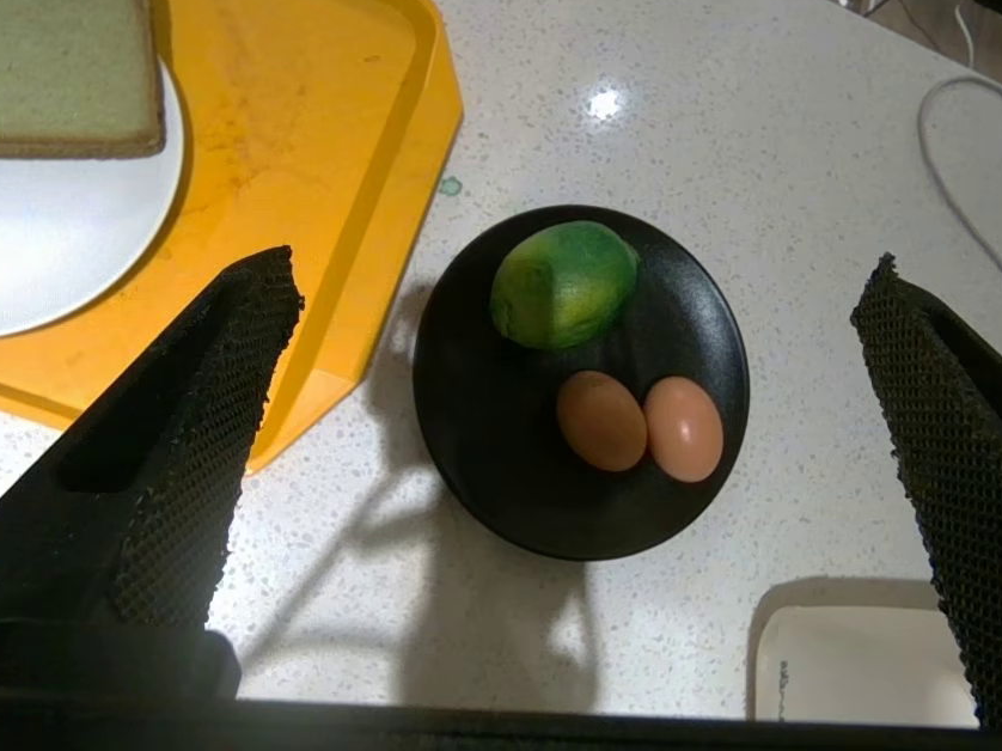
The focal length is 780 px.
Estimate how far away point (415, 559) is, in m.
0.418
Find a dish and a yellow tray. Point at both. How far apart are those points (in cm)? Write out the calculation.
Dish: at (578, 513), depth: about 43.2 cm
Yellow tray: at (301, 43), depth: about 44.7 cm
Gap across the image: about 31.2 cm
Depth gap = 44.7 - 43.2 = 1.5 cm
Straight-line distance = sqrt(gap across the image^2 + depth gap^2) = sqrt(31.2^2 + 1.5^2) = 31.2 cm
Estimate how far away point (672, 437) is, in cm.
42.3
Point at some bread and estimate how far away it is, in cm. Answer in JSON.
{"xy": [36, 1], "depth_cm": 38.0}
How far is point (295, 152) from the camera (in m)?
0.436
